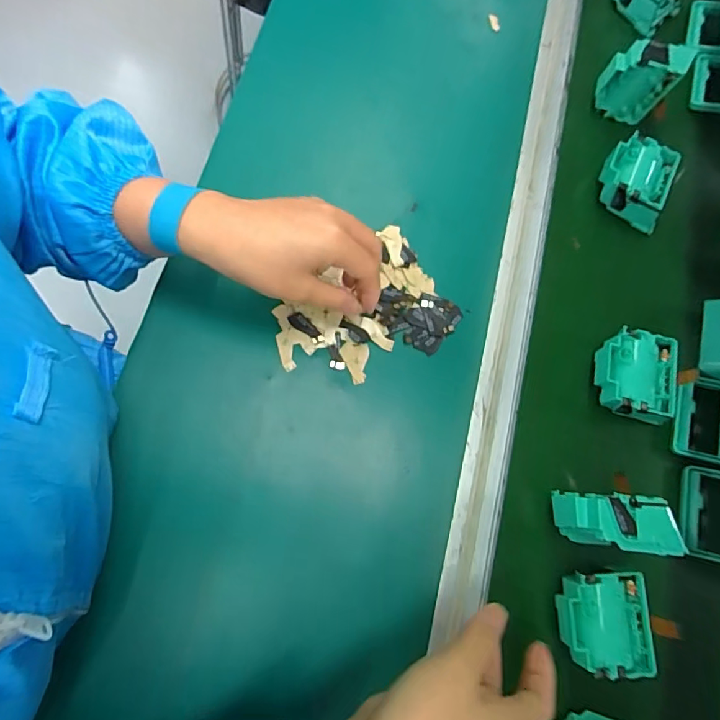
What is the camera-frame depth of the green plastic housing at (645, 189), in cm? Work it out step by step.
Edge pixels: (655, 139), (619, 218)
Physical size parallel to the image plane ≈ 9.1 cm
Apparent size = √((655 − 619)² + (218 − 139)²) = 87 px
Focal length ≈ 480 px
Distance = focal length × physical size / apparent size = 480 × 9.1 / 87 = 50.2 cm
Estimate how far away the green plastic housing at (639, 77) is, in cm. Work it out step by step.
Edge pixels: (681, 44), (608, 118)
Physical size parallel to the image plane ≈ 11.3 cm
Apparent size = √((681 − 608)² + (118 − 44)²) = 104 px
Distance = focal length × physical size / apparent size = 480 × 11.3 / 104 = 52.2 cm
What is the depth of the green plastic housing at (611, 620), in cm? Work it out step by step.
Edge pixels: (612, 572), (612, 681)
Physical size parallel to the image plane ≈ 8.6 cm
Apparent size = 681 − 572 = 109 px
Distance = focal length × physical size / apparent size = 480 × 8.6 / 109 = 37.9 cm
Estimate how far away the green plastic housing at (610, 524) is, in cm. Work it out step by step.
Edge pixels: (552, 514), (679, 529)
Physical size parallel to the image plane ≈ 10.3 cm
Apparent size = √((679 − 552)² + (529 − 514)²) = 128 px
Distance = focal length × physical size / apparent size = 480 × 10.3 / 128 = 38.6 cm
